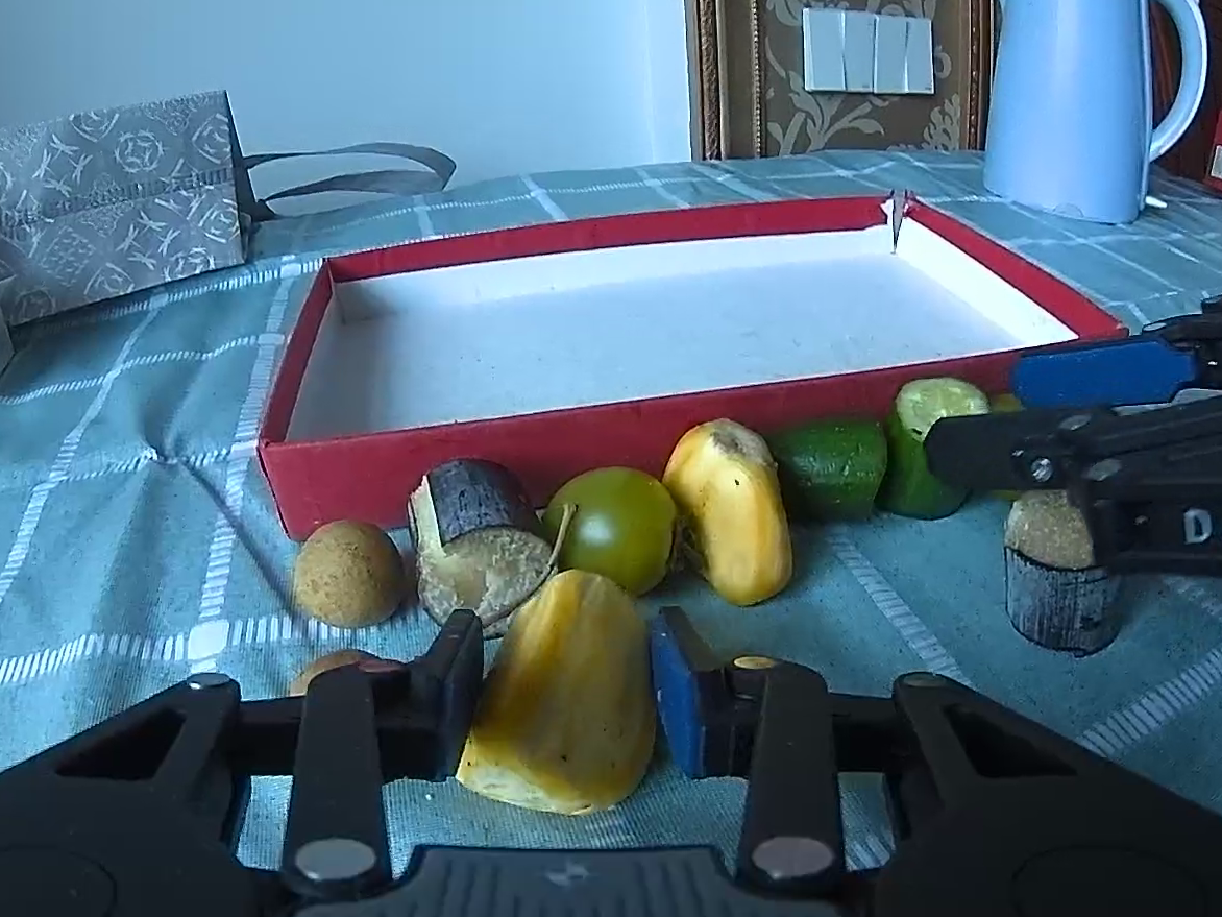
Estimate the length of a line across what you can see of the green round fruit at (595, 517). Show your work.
True size ~ 3.3 cm
Edges: (551, 501), (674, 547)
Size in pixels = sqrt((674 - 551)**2 + (547 - 501)**2) = 131 px
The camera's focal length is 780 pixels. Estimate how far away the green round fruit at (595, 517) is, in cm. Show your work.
Depth = focal length * true size / size in pixels = 780 * 3.3 / 131 = 19.6 cm
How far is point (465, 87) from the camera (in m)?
0.721
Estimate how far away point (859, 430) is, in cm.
21.3
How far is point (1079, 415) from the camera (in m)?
0.142
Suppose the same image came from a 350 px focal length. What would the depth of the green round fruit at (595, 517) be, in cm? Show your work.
Depth = focal length * true size / size in pixels = 350 * 3.3 / 131 = 8.8 cm
